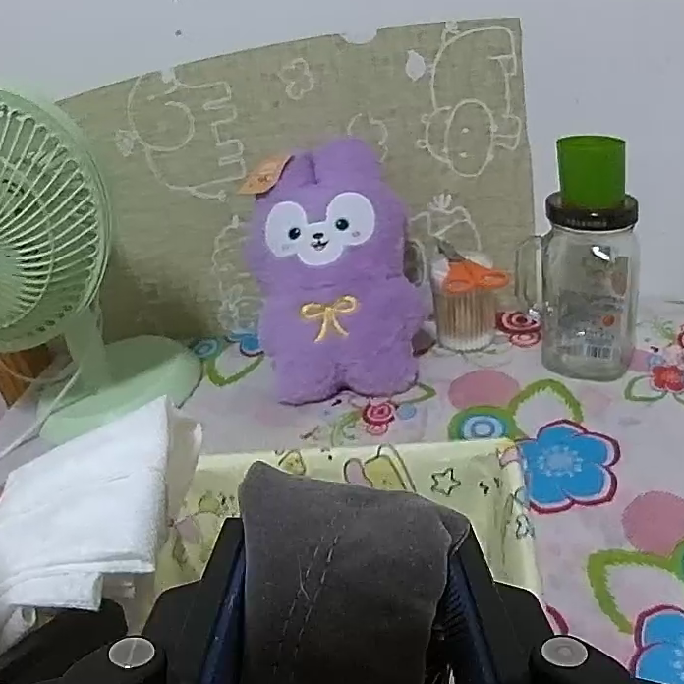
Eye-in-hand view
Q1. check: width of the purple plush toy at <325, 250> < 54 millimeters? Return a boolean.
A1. False

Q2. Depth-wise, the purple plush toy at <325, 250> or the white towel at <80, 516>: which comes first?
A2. The white towel

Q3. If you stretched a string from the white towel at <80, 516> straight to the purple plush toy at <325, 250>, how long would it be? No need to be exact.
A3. Approx. 368 millimeters

